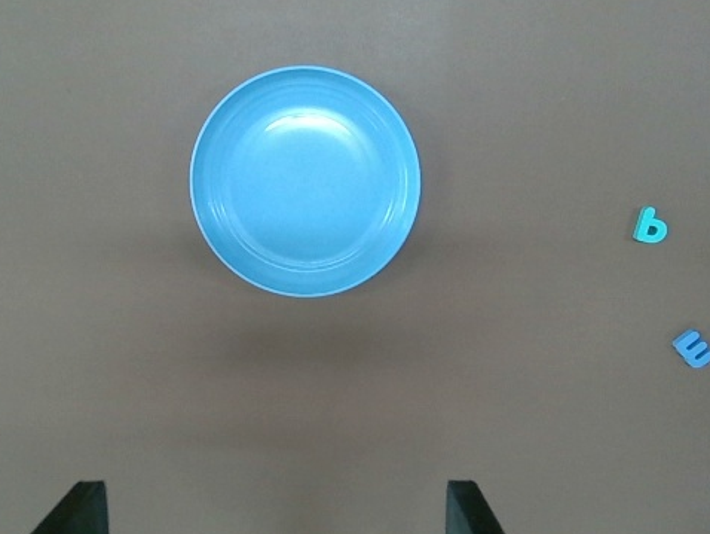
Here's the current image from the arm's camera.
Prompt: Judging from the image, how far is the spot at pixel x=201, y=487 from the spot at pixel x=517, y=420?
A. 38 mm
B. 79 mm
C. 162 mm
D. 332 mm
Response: D

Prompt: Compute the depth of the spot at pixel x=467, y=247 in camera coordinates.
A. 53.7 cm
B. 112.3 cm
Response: A

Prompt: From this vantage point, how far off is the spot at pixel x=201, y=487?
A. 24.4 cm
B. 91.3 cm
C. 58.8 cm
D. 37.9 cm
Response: C

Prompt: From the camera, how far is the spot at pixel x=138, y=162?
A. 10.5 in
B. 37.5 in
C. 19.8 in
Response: C

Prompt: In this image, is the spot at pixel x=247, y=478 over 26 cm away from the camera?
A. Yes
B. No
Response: A

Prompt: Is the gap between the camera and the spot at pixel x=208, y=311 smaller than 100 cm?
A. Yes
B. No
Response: A

